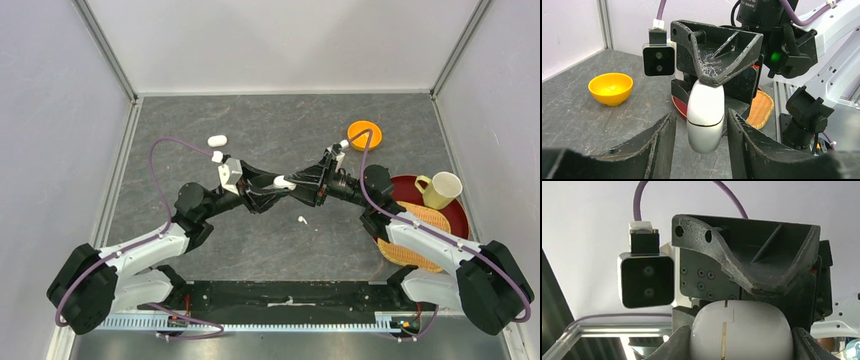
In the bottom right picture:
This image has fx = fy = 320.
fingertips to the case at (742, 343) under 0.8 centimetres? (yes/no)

No

